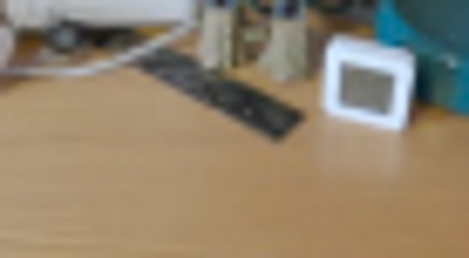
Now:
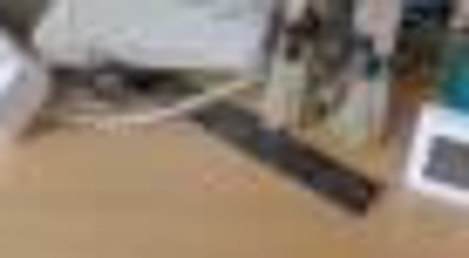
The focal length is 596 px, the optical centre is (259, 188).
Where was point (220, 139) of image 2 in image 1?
[160, 81]
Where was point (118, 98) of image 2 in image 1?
[76, 52]
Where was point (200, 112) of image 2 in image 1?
[146, 58]
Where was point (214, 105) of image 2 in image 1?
[158, 52]
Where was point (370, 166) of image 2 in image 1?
[292, 97]
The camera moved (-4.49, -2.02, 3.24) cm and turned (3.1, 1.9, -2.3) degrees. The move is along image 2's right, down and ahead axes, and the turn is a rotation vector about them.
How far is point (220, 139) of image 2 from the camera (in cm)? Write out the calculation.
Same point in image 1: (160, 81)
Lens distortion: small
With the camera's turn undone = (160, 81) rotated by (-3.1, -1.9, 2.3) degrees = (144, 109)
Shift in x = 144 - 220 = -76 px
Pixels from centre = 144 - 259 = -115 px
Depth = (focal length * move right - pixels from centre * move ahead) / shift = (596 * (-4.49) - (-115) * 3.24) / (-76) = (-2676.04 - (-372.6)) / (-76) = -2303.44 / (-76) = 30.3 cm
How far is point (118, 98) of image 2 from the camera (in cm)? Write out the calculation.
Same point in image 1: (76, 52)
Lens distortion: too large to triangulate
Estimated depth ≈ 32.0 cm
